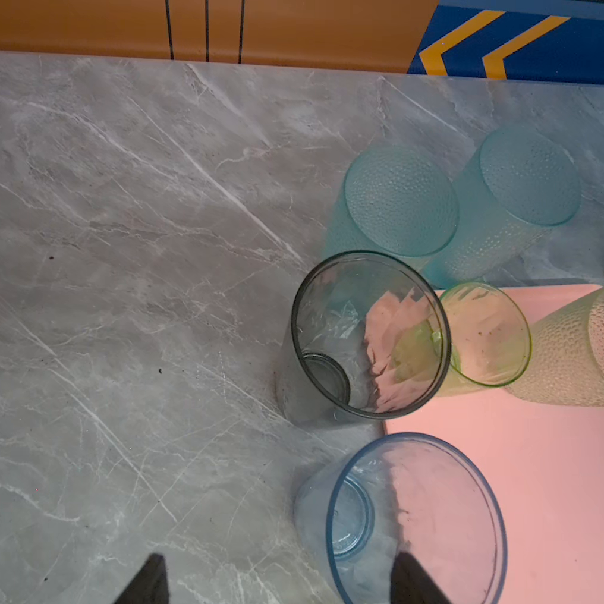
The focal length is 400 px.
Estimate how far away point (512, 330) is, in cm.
29.2
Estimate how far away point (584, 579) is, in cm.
31.7
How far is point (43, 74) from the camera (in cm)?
37.6
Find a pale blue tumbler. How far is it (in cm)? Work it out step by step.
Location: (516, 184)
Edge pixels: (464, 168), (521, 252)
Span in pixels = √((521 − 464)² + (252 − 168)²) = 102 px
Actual span ≈ 7.1 cm
Distance = focal length × actual span / span in pixels = 400 × 7.1 / 102 = 27.8 cm
